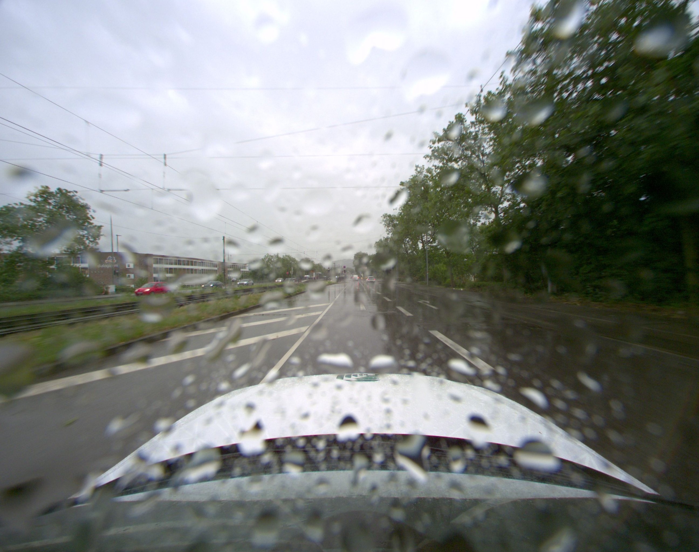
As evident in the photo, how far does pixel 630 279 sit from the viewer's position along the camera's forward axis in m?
9.19

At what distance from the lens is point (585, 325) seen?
6916 mm

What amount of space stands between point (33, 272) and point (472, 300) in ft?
128

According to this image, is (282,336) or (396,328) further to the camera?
(396,328)

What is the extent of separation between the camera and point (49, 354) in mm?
4456

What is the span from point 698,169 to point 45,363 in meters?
13.3

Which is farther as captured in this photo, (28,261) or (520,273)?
(28,261)

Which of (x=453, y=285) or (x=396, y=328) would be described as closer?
(x=396, y=328)

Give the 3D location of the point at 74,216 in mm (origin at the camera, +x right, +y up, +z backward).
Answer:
(-28770, 5878, -26861)

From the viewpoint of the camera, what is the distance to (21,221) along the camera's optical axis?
84.4 ft

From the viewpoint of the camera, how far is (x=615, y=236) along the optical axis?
9287mm

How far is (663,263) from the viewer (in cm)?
813

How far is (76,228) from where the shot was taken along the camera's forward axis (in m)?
28.6

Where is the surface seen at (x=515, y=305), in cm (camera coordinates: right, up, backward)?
(695, -132, -1128)

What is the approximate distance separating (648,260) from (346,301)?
5845cm

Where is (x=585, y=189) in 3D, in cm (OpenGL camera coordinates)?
(677, 246, -768)

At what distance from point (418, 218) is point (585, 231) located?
1708 centimetres

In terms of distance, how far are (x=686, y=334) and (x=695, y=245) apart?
167 inches

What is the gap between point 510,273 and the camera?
16.5 metres

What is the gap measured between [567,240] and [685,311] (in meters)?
4.60

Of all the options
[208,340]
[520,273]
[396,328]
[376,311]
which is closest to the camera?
[208,340]

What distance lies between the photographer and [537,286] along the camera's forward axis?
17102mm

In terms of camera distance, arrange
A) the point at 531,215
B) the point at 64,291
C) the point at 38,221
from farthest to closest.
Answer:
1. the point at 64,291
2. the point at 38,221
3. the point at 531,215
